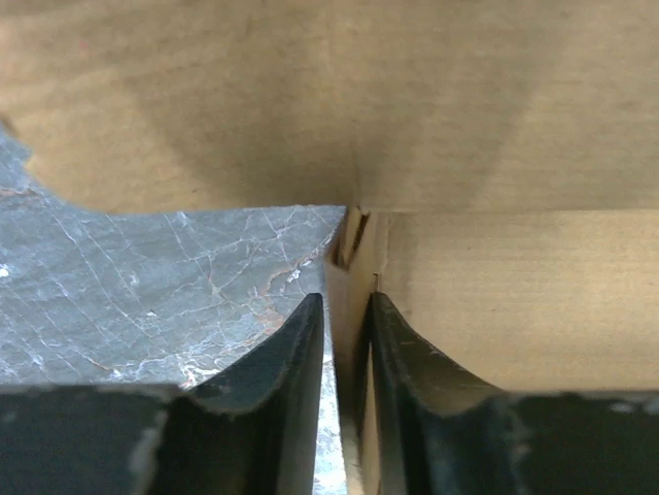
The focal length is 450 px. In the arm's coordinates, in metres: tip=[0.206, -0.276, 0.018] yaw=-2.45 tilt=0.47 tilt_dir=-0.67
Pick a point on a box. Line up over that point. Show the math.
Box: pixel (560, 284)
Going straight down, the gripper lands at: (345, 304)
Offset right in the image: about 0.070 m
Offset up in the image: about 0.008 m
Image right, in the arm's axes = (cos(yaw), sin(yaw)) = (cos(-2.45), sin(-2.45)) = (-0.770, -0.638)
Image up, in the arm's axes = (-sin(yaw), cos(yaw)) = (0.638, -0.770)
Move = offset right * image right + offset up * image up = 0.070 * (-0.770, -0.638) + 0.008 * (0.638, -0.770) = (-0.049, -0.051) m
Goal = tip + move = (0.206, -0.276) + (-0.049, -0.051) = (0.157, -0.327) m
Distance to move = sqrt((-0.049)^2 + (-0.051)^2) = 0.071 m
Lined up before moving (within 0.02 m)? 0.071 >= 0.02, so no
